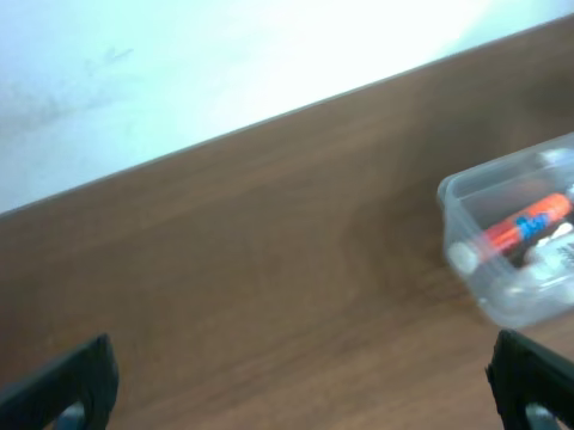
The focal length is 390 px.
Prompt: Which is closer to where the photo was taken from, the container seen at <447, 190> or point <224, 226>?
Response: the container seen at <447, 190>

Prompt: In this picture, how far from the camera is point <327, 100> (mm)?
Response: 663 millimetres

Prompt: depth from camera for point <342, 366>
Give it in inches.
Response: 14.3 inches

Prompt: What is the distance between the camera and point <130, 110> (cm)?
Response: 57.8 centimetres

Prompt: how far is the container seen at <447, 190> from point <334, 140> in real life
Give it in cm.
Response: 26.5 centimetres

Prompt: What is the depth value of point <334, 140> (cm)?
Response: 58.8 centimetres

